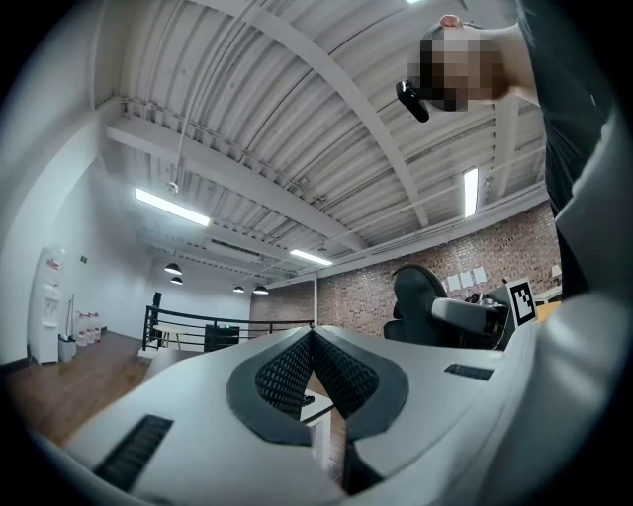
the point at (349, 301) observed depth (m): 4.046
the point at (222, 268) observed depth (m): 6.007
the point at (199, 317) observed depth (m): 2.460
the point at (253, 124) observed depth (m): 1.288
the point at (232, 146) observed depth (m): 1.475
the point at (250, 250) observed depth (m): 3.628
